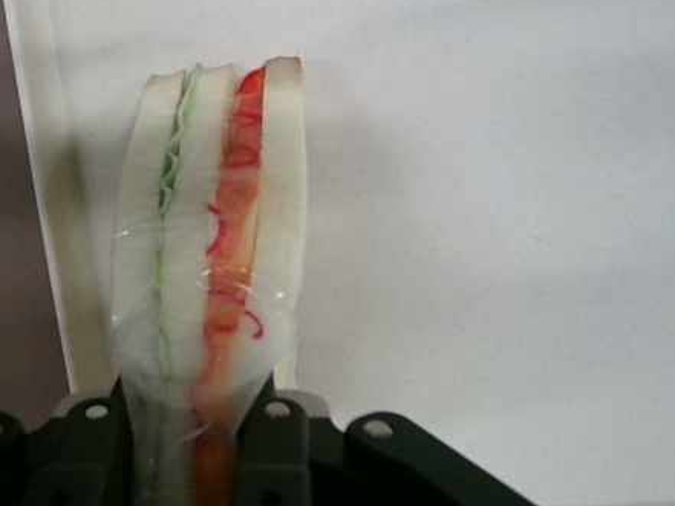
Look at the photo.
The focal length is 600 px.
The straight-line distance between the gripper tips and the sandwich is 4.3cm.
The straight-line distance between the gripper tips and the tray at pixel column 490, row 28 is 13.7cm.
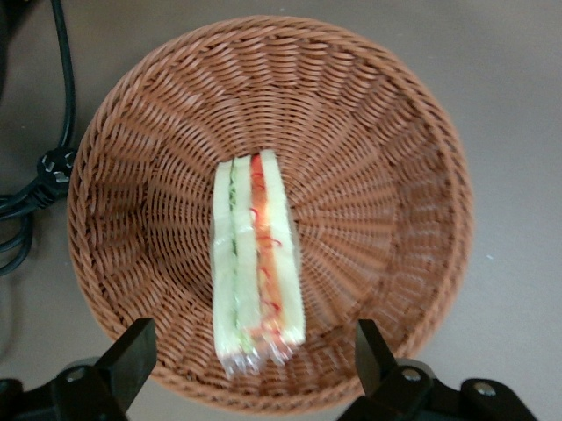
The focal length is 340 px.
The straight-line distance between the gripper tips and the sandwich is 4.6cm.
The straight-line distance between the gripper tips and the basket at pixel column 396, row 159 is 18.4cm.
